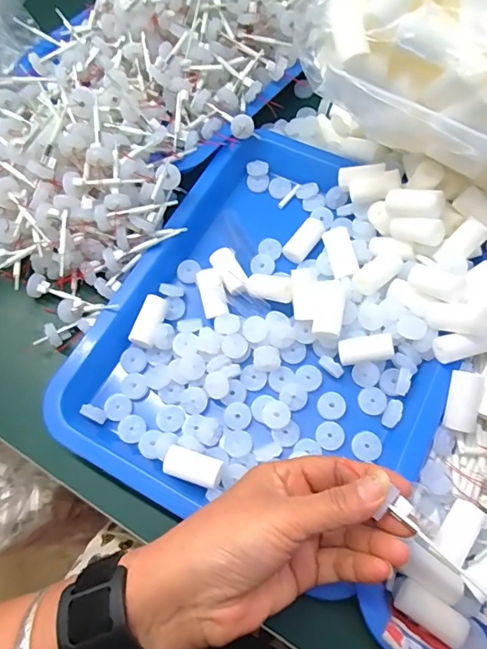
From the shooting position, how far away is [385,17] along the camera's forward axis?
0.287 m

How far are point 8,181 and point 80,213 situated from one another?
7.4 centimetres

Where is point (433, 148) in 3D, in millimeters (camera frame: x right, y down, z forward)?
(140, -130, 345)

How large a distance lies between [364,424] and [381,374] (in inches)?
1.63

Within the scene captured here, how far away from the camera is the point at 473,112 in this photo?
295mm

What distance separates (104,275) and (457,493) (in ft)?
1.052

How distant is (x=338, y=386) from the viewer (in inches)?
14.46

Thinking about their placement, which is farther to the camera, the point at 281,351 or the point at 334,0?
the point at 281,351

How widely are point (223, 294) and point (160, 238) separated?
7.1 cm

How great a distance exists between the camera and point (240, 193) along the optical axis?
455mm

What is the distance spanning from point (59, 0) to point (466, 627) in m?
0.772

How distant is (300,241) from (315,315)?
0.085 meters

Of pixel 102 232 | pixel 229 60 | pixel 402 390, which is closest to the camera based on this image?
pixel 402 390

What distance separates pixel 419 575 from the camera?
0.298 metres

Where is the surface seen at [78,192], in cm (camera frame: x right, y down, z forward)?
(-13.4, -10.7, 38.0)

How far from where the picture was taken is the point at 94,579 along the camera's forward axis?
23.0 cm

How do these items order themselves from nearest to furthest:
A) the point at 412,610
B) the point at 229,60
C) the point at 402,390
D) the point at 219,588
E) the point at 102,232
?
the point at 219,588 → the point at 412,610 → the point at 402,390 → the point at 102,232 → the point at 229,60

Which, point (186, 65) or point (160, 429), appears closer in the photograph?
point (160, 429)

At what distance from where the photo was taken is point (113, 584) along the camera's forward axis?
0.739 feet

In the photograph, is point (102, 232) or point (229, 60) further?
point (229, 60)

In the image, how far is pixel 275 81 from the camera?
451 mm

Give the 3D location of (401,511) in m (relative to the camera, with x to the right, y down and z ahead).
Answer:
(0.084, 0.099, 0.248)

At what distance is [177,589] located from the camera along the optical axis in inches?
8.76
